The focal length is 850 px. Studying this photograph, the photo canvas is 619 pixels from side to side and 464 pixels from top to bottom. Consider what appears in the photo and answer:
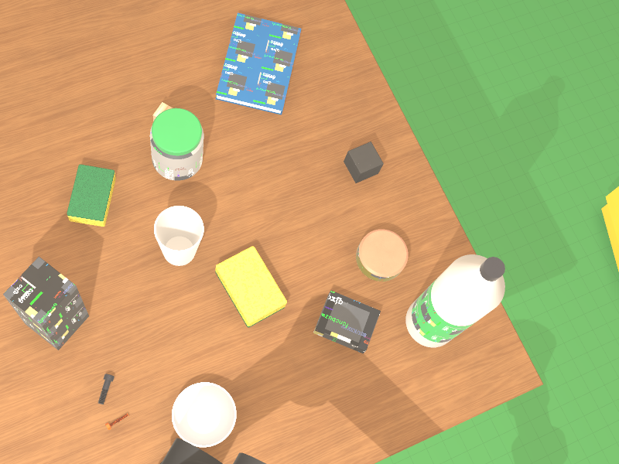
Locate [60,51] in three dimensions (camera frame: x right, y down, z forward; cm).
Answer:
(-44.1, -32.1, 149.9)

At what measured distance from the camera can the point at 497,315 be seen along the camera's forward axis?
4.748 ft

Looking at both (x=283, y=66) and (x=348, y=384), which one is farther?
(x=283, y=66)

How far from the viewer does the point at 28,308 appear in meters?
1.163

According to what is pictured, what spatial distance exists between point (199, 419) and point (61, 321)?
0.263 m

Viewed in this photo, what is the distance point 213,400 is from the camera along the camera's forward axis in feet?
4.350

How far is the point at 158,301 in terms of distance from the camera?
1373 mm

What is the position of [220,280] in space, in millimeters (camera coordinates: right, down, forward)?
(-148, 80, 1396)

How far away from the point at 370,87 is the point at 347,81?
44 mm

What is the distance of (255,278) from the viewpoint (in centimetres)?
137.5

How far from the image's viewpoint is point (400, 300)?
1.432 m

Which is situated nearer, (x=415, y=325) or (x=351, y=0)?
(x=415, y=325)

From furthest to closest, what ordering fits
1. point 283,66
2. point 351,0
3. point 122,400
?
1. point 351,0
2. point 283,66
3. point 122,400

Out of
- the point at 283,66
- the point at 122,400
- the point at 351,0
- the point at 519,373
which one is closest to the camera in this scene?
the point at 122,400

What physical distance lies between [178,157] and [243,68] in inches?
10.03

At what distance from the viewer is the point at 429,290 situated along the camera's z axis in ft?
4.237

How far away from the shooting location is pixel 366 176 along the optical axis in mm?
1485

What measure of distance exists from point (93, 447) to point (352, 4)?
1812 millimetres

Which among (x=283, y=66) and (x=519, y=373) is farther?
(x=283, y=66)

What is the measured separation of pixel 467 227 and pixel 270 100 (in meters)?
1.130

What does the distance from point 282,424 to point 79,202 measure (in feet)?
1.596

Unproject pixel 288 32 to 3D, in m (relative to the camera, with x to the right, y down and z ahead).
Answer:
(-0.038, -0.368, 1.559)

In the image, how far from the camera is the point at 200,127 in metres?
1.364
